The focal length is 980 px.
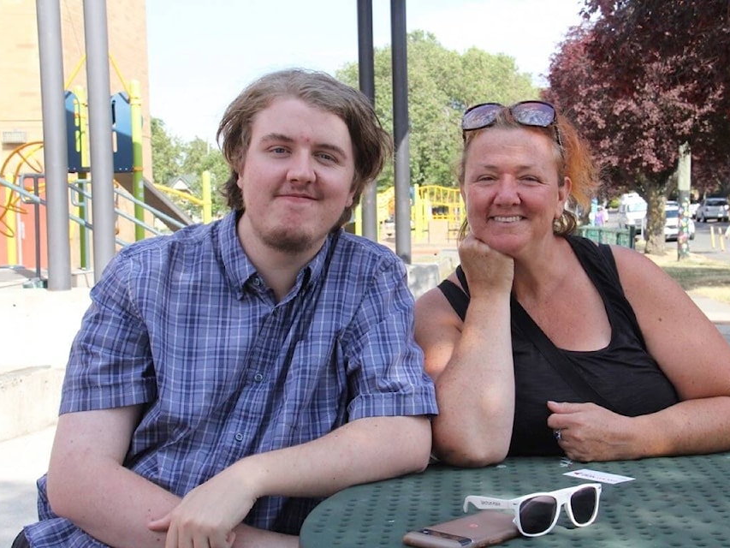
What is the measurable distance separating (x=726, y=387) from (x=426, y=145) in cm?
6009

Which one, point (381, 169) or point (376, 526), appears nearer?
point (376, 526)

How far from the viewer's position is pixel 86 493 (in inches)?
78.7

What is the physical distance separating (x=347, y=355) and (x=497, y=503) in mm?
556

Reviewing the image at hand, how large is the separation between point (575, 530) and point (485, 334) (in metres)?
0.68

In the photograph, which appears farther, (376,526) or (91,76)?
(91,76)

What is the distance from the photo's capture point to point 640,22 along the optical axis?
7.19 metres

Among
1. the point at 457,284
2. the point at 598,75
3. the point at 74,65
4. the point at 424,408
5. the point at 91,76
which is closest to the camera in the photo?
the point at 424,408

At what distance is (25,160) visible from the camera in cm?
1035

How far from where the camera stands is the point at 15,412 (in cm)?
519

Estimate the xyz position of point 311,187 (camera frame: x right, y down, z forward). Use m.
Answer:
(-0.12, -0.19, 2.15)

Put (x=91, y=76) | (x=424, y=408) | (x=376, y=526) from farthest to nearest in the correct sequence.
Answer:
(x=91, y=76) > (x=424, y=408) > (x=376, y=526)

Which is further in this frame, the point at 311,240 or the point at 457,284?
the point at 457,284

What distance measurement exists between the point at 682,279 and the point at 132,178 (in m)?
10.6

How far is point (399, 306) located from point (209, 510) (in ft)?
2.23

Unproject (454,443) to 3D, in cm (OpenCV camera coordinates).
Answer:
(20, 38, 219)

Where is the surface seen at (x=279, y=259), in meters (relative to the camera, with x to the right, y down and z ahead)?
(-0.19, -0.03, 2.21)

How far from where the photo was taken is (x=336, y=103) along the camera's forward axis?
87.0 inches

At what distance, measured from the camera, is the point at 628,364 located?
95.3 inches

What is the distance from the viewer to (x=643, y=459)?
2.25 metres

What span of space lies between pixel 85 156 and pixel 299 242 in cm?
806

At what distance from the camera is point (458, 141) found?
2.78 m

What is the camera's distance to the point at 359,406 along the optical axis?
211 cm
